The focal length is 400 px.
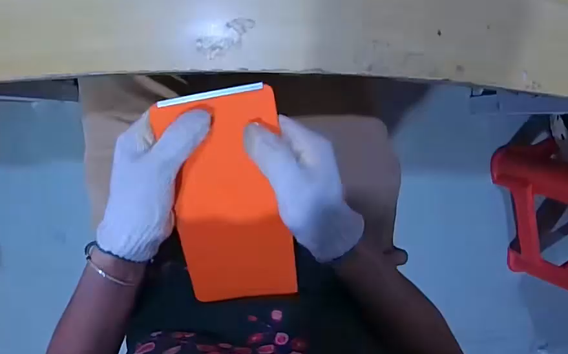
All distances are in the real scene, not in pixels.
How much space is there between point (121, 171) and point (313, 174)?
149mm

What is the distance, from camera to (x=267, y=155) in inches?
11.97

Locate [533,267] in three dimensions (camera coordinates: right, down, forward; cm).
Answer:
(73.7, 25.9, 97.2)

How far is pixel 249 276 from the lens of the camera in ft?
1.148

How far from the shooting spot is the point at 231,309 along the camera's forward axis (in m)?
0.344

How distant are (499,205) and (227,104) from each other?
1.040 meters

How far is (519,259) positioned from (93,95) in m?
1.168

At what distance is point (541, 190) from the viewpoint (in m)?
0.932

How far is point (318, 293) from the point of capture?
0.363 meters

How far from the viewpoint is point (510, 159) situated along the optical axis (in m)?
1.007

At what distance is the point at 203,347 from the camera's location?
28.3cm

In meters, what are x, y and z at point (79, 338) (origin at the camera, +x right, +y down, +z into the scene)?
(-0.178, 0.151, 0.308)

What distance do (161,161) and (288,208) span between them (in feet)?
0.338

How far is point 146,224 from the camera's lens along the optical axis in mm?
295

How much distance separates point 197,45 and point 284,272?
8.32 inches

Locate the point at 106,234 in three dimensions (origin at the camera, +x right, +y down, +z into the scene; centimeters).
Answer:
(-14.1, 4.8, 29.7)

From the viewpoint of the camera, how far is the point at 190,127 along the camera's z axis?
29.2 cm
